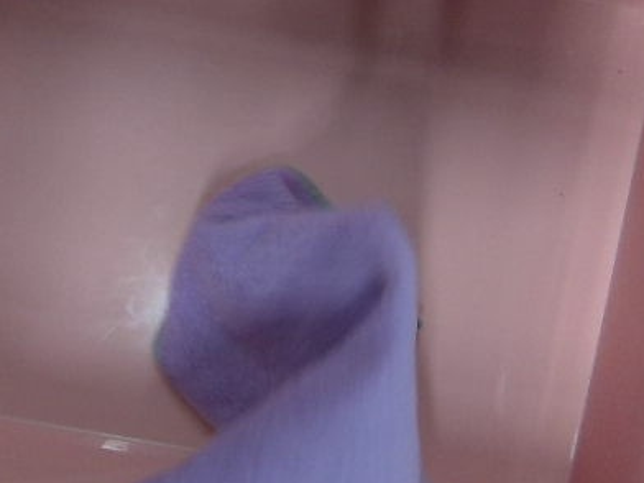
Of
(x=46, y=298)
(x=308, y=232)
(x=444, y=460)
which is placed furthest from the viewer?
(x=444, y=460)

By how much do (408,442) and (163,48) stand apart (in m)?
0.187

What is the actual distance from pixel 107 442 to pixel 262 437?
13.1 cm

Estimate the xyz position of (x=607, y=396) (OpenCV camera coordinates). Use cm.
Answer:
(11.8, 6.4, 32.9)

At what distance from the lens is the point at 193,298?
31.5 centimetres

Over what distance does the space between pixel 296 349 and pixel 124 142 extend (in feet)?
0.365

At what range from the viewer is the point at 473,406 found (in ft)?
1.107

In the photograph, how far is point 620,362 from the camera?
323 mm

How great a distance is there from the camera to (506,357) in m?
0.336

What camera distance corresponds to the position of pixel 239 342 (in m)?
0.311

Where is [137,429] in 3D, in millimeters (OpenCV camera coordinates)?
(-78, 80, 325)

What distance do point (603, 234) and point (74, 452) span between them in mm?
239

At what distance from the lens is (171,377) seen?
1.059ft

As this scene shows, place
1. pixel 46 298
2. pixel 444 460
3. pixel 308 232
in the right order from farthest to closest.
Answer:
pixel 444 460 → pixel 46 298 → pixel 308 232

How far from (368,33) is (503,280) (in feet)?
0.392

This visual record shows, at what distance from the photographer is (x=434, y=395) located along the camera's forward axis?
33.5 cm

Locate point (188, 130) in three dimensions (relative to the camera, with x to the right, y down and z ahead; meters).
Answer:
(-0.056, -0.046, 0.314)

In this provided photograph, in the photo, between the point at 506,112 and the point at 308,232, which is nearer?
the point at 308,232

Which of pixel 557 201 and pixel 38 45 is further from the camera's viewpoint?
pixel 557 201

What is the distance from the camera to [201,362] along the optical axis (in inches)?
12.49

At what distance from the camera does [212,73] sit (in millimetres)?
312

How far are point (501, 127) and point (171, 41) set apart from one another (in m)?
0.144

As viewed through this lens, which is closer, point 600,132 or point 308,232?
point 308,232
